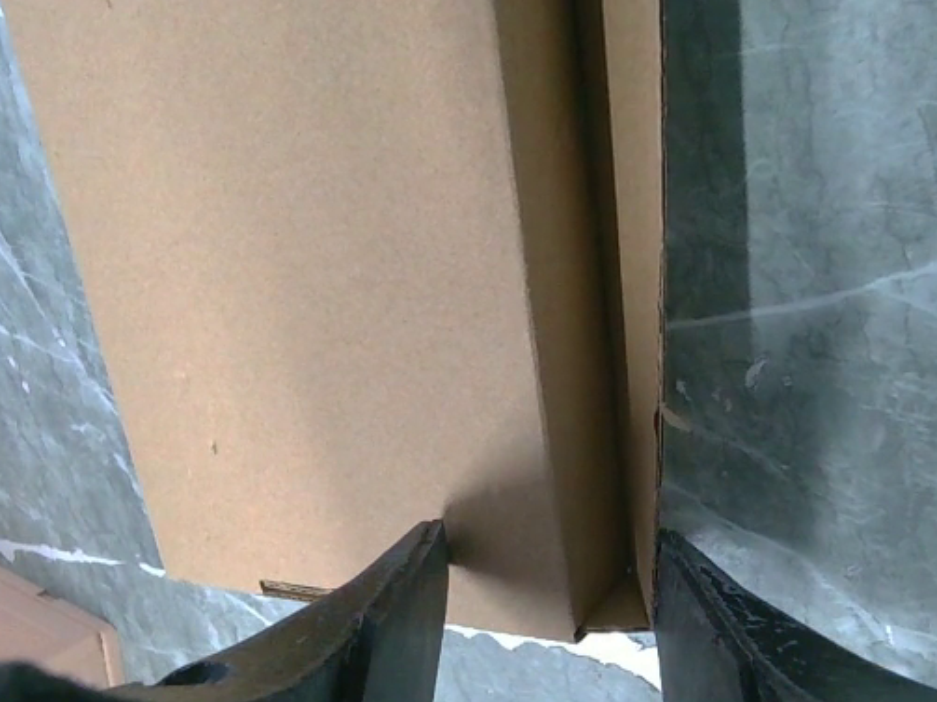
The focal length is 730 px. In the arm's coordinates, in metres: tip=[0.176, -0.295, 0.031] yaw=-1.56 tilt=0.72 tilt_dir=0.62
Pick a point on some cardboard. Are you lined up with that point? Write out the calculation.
Cardboard: pixel (326, 203)
Where the gripper would land if lowered straight down: (564, 541)
Gap right in the image ≈ -0.046 m
Gap up in the image ≈ 0.067 m
Image right, in the arm's axes = (cos(yaw), sin(yaw)) = (cos(-1.56), sin(-1.56)) = (0.011, -1.000)
Image up, in the arm's axes = (-sin(yaw), cos(yaw)) = (1.000, 0.011)
Move = gap right * image right + gap up * image up = -0.046 * (0.011, -1.000) + 0.067 * (1.000, 0.011) = (0.066, 0.047) m
Target = tip + move = (0.176, -0.295) + (0.066, 0.047) = (0.242, -0.248) m
Distance to move = sqrt(0.066^2 + 0.047^2) = 0.081 m
Lined up (within 0.02 m)? 0.081 >= 0.02, so no
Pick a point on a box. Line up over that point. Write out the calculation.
Box: pixel (15, 622)
Where the gripper would land if lowered straight down: (564, 541)
Gap right in the image ≈ -0.255 m
Gap up in the image ≈ -0.090 m
Image right, in the arm's axes = (cos(yaw), sin(yaw)) = (cos(-1.56), sin(-1.56)) = (0.011, -1.000)
Image up, in the arm's axes = (-sin(yaw), cos(yaw)) = (1.000, 0.011)
Move = gap right * image right + gap up * image up = -0.255 * (0.011, -1.000) + (-0.090) * (1.000, 0.011) = (-0.093, 0.254) m
Target = tip + move = (0.176, -0.295) + (-0.093, 0.254) = (0.083, -0.041) m
Distance to move = sqrt((-0.093)^2 + 0.254^2) = 0.270 m
Lined up before the move (within 0.02 m)? 0.270 >= 0.02, so no
